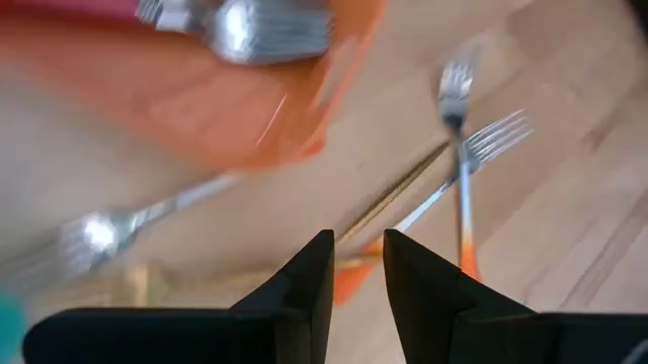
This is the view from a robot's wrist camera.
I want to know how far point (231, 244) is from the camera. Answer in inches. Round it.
Around 7 in.
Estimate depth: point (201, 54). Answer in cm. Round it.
Around 19 cm.
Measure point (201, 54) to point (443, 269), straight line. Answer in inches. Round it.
Around 7 in.
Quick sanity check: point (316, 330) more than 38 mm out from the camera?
Yes.
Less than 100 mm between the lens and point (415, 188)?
No.
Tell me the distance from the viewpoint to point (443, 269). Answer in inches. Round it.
Around 3 in.
